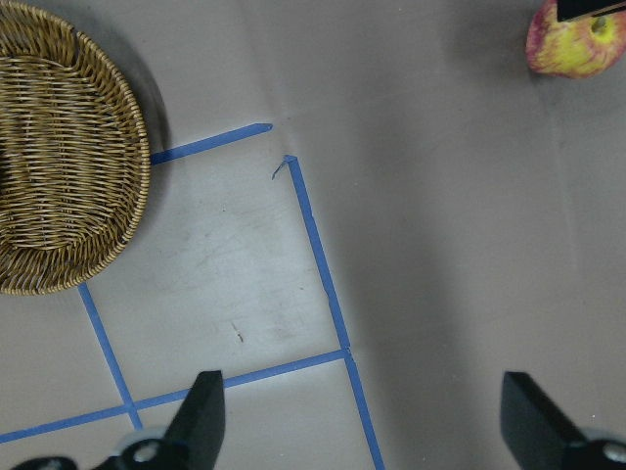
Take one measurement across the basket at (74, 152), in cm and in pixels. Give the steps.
Actual span ≈ 21.4 cm
Edges: (74, 29), (74, 285)
Apparent span = 285 − 29 = 256 px
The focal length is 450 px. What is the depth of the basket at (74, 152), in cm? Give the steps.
Distance from the camera = focal length × actual span / apparent span = 450 × 21.4 / 256 = 37.6 cm
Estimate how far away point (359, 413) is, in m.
0.465
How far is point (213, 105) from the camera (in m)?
0.407
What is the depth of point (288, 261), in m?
0.435
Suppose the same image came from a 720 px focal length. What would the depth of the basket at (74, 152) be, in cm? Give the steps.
Distance from the camera = focal length × actual span / apparent span = 720 × 21.4 / 256 = 60.2 cm
